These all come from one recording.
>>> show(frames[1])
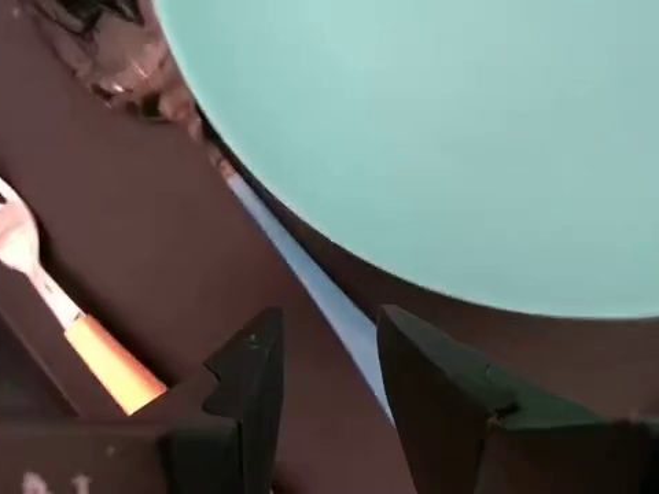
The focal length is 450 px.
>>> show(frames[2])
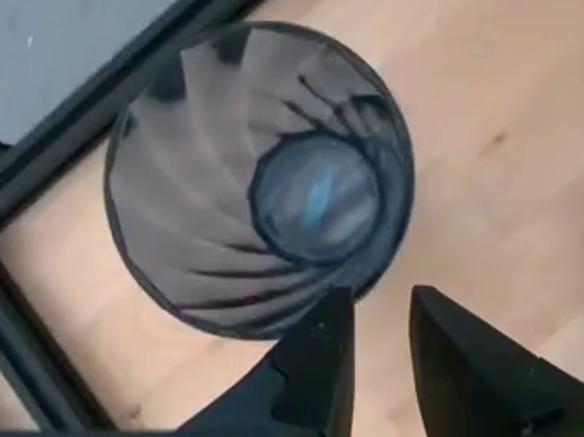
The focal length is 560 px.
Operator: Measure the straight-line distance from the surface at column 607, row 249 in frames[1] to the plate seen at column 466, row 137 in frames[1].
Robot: ~50 mm
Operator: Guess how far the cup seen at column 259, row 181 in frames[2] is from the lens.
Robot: ~272 mm
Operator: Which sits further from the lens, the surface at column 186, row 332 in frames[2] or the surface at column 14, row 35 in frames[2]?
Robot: the surface at column 14, row 35 in frames[2]
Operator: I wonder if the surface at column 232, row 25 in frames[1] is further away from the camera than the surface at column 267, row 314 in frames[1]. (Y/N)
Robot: Y
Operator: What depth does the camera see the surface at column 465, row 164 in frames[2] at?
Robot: ~252 mm
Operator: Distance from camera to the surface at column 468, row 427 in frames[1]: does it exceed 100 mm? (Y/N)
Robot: N
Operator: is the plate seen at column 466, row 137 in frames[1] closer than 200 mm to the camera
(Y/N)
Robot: Y
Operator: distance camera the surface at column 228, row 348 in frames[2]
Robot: ~276 mm
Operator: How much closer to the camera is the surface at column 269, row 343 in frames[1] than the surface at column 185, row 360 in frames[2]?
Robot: 200 mm
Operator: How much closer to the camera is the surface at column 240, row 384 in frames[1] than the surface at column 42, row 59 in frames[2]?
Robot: 1209 mm
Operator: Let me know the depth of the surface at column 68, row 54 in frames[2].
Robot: ~1259 mm
